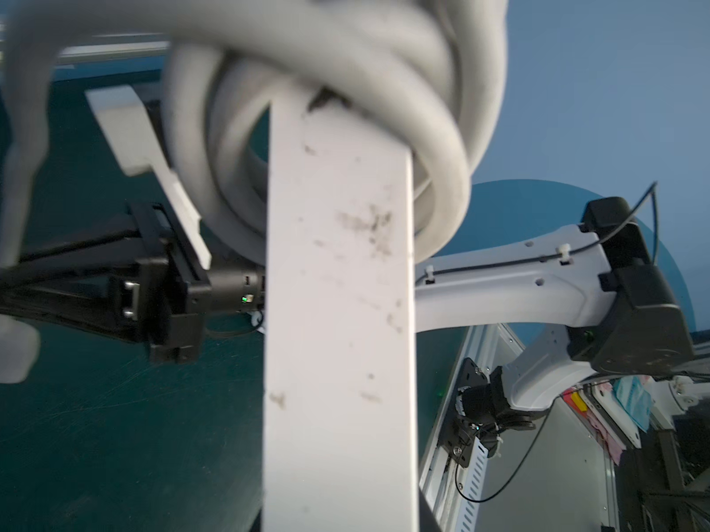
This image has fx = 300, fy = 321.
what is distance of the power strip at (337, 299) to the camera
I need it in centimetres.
I'd estimate 5.2 cm.

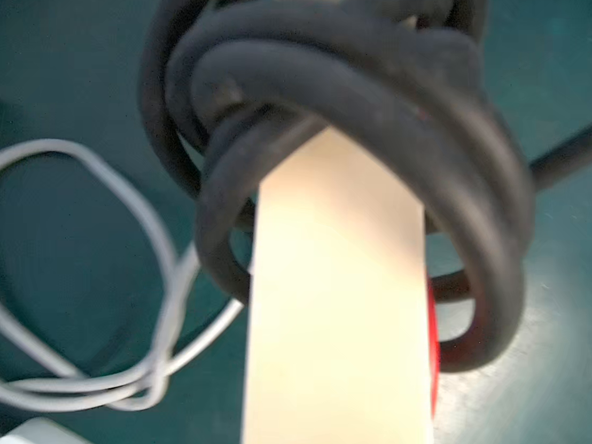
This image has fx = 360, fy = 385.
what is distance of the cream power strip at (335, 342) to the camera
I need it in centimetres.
I'd estimate 6.2 cm.

